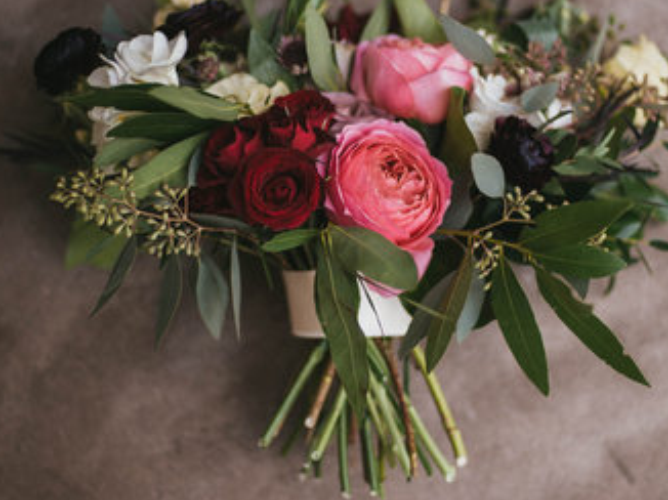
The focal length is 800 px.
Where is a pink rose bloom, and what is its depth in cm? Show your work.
Pixel: (388, 185)
Endpoints: (343, 130), (433, 248)
Apparent span = sqrt((433 - 343)^2 + (248 - 130)^2) = 148 px
Actual span: about 8.7 cm
Depth = focal length * actual span / apparent span = 800 * 8.7 / 148 = 47.0 cm
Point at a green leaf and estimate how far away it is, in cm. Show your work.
Pixel: (343, 326)
Endpoints: (324, 251), (361, 414)
Apparent span = sqrt((361 - 324)^2 + (414 - 251)^2) = 167 px
Actual span: about 10.1 cm
Depth = focal length * actual span / apparent span = 800 * 10.1 / 167 = 48.4 cm
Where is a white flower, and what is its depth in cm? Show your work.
Pixel: (134, 70)
Endpoints: (91, 117), (181, 33)
Apparent span = sqrt((181 - 91)^2 + (117 - 33)^2) = 123 px
Actual span: about 7.8 cm
Depth = focal length * actual span / apparent span = 800 * 7.8 / 123 = 50.7 cm
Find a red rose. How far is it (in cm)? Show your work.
Pixel: (277, 189)
Endpoints: (232, 197), (318, 179)
Apparent span = sqrt((318 - 232)^2 + (197 - 179)^2) = 88 px
Actual span: about 5.0 cm
Depth = focal length * actual span / apparent span = 800 * 5.0 / 88 = 45.5 cm
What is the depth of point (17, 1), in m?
0.684
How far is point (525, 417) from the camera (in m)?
0.687
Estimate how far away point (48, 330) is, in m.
0.671
